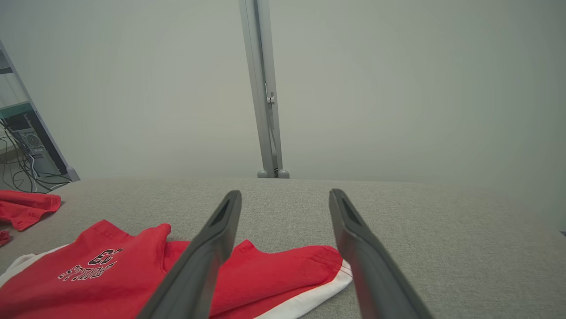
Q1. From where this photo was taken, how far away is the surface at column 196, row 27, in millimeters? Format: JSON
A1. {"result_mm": 597}

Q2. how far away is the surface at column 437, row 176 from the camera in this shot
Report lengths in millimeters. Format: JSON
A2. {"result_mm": 662}

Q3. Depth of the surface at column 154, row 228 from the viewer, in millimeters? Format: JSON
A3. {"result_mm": 295}

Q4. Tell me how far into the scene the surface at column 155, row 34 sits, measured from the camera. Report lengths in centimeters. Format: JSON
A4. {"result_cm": 62.7}

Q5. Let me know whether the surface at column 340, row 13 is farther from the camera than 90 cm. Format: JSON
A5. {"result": false}

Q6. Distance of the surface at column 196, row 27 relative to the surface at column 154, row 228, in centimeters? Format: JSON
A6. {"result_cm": 57.6}

